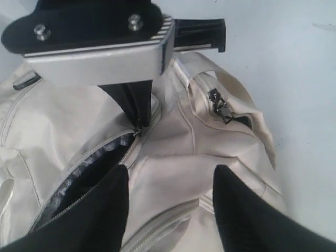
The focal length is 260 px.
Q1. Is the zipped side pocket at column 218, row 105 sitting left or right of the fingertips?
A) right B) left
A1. A) right

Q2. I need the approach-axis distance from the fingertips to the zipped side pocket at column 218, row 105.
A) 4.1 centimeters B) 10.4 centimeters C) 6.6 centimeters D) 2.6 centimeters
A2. B) 10.4 centimeters

